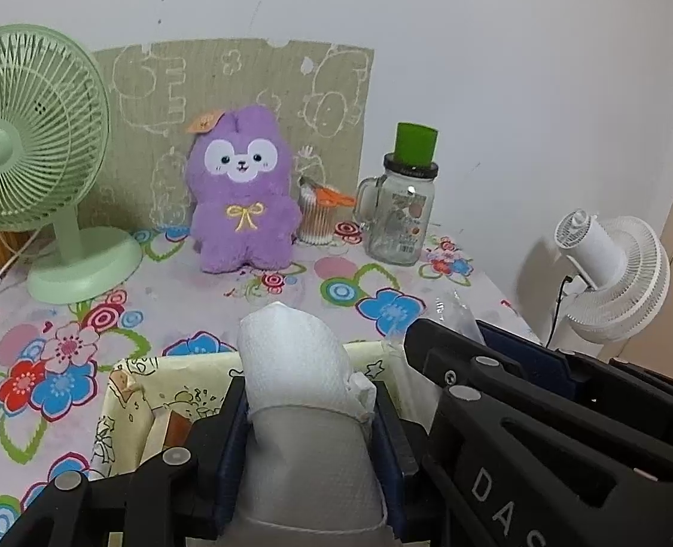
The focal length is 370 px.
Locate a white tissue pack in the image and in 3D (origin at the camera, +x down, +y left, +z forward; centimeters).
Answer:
[302, 383], at (2.8, 0.8, 8.9)

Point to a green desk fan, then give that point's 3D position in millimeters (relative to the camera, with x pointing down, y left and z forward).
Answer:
[21,156], at (-110, 274, 223)

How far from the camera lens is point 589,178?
70.0 cm

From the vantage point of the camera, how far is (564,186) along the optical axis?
69.6 centimetres

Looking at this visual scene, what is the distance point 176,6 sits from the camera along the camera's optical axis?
1.184 ft

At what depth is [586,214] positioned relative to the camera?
1.893 feet

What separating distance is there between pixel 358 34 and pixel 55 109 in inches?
16.05

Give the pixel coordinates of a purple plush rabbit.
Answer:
(242, 198)

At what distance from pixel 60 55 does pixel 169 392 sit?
0.966 feet

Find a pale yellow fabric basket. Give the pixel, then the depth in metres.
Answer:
(134, 395), 0.183 metres

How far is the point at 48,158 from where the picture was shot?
24.3cm

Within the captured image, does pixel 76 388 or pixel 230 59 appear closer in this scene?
pixel 76 388

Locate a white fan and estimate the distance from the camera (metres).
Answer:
[613,282], 0.587 metres

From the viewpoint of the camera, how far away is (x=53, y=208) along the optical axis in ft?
0.952

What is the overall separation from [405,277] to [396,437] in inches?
15.95

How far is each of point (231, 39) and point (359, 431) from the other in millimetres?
505

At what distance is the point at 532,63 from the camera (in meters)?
0.525

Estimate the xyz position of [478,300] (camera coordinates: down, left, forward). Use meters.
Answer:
(0.033, -0.187, 0.456)

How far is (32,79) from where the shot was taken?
197 mm

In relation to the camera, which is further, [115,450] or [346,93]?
[346,93]

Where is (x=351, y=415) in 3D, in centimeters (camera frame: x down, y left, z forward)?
(3.6, -0.4, 8.9)

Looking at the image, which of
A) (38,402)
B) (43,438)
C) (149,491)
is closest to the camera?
(149,491)
